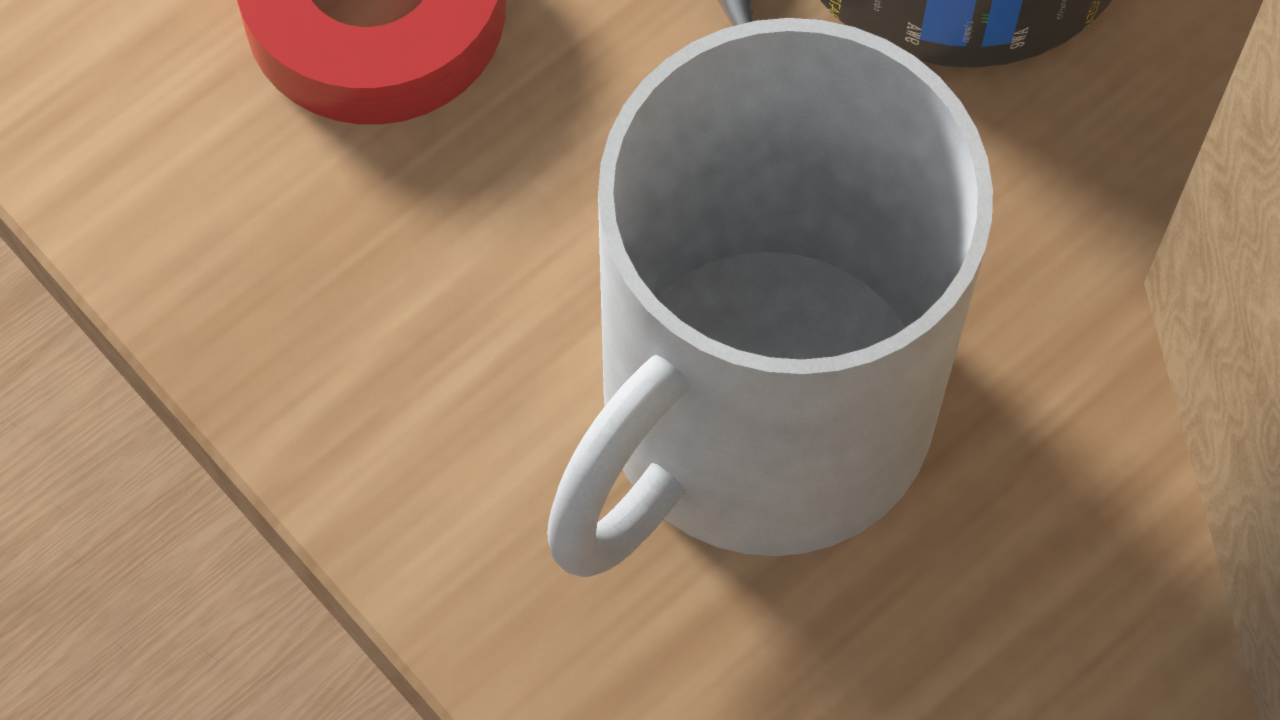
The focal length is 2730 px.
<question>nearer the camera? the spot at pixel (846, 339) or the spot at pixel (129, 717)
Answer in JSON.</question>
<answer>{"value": "spot at pixel (846, 339)"}</answer>
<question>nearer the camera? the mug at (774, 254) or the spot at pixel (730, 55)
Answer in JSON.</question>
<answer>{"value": "spot at pixel (730, 55)"}</answer>
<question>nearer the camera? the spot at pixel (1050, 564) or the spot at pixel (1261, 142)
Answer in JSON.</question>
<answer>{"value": "spot at pixel (1261, 142)"}</answer>
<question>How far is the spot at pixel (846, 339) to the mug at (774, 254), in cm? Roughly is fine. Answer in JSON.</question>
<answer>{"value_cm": 3}</answer>
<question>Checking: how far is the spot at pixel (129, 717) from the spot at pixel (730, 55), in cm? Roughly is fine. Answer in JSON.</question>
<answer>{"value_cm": 86}</answer>
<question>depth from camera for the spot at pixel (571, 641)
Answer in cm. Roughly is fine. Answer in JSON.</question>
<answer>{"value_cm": 62}</answer>
